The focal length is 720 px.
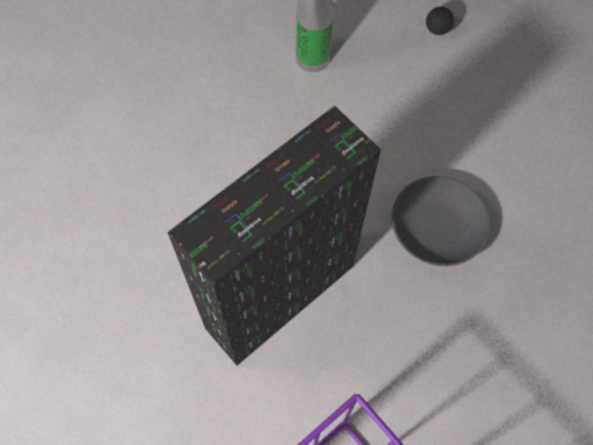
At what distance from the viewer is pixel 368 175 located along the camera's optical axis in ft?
2.136

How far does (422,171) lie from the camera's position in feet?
3.103

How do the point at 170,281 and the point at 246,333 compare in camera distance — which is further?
the point at 170,281

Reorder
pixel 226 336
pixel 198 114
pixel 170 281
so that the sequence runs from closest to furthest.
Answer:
pixel 226 336
pixel 170 281
pixel 198 114

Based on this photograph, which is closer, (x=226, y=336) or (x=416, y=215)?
(x=226, y=336)

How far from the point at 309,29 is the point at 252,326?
399mm

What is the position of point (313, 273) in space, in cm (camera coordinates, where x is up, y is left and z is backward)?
(-5.4, -1.8, -77.1)

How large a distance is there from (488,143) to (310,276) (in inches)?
13.73

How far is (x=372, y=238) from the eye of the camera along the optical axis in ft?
2.973

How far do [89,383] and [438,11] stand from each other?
670mm

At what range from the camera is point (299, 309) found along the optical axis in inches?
33.51

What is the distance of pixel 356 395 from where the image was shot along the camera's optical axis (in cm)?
65.4

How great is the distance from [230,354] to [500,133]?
46.8cm

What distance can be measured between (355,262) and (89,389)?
34.6cm

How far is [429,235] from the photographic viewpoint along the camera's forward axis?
90.4 centimetres

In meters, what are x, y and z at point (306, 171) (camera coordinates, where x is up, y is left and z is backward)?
(0.043, -0.008, -0.610)

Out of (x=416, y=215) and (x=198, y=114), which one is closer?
(x=416, y=215)

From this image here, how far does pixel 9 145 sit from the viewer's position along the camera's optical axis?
0.954 metres

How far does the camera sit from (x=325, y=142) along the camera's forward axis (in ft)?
2.041

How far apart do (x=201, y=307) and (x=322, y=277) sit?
151mm

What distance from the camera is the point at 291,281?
0.732 metres

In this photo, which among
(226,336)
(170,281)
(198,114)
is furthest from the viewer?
(198,114)

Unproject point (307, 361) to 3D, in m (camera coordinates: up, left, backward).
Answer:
(-0.162, -0.012, -0.843)
